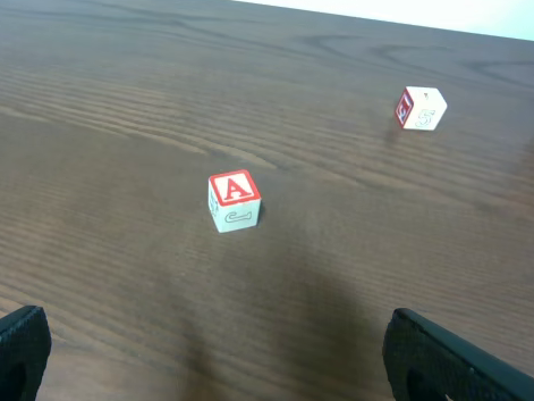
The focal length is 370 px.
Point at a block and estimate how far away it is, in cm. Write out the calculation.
Pixel: (235, 197)
Endpoints: (229, 173), (240, 229)
Size in pixels = √((240 − 229)² + (229 − 173)²) = 57 px
Actual size ≈ 4.1 cm
Distance from the camera = focal length × actual size / size in pixels = 370 × 4.1 / 57 = 26.6 cm
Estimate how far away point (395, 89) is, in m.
0.402
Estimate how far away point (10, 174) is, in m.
0.302
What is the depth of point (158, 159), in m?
0.318
